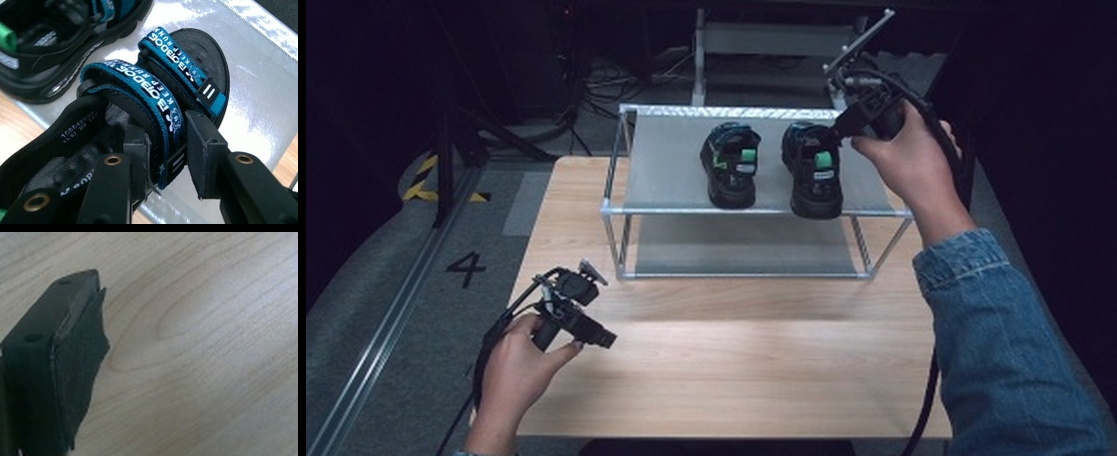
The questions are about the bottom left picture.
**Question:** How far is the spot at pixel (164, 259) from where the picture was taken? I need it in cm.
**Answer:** Its depth is about 15.3 cm.

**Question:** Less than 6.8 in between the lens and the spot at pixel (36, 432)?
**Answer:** Yes

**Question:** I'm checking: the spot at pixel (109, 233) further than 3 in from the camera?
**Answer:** Yes

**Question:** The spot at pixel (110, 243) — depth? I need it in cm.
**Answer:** Its depth is about 15.0 cm.

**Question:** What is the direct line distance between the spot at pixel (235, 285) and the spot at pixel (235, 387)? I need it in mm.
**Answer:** Roughly 42 mm.

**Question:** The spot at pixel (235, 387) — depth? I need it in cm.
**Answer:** 16.4 cm.

